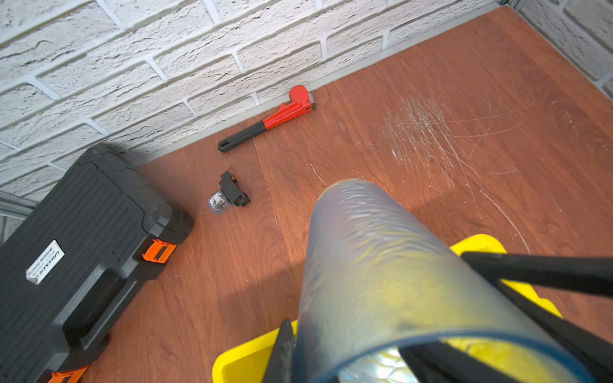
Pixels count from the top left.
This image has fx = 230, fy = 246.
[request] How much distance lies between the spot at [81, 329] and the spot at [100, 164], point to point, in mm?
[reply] 274 mm.
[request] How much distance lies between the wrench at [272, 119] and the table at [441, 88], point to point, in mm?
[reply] 339 mm.
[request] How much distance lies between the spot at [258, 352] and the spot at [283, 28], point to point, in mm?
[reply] 489 mm.
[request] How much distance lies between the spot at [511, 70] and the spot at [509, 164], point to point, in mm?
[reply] 186 mm.
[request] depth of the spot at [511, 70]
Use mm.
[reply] 455 mm.
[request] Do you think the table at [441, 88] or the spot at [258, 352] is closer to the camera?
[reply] The spot at [258, 352].
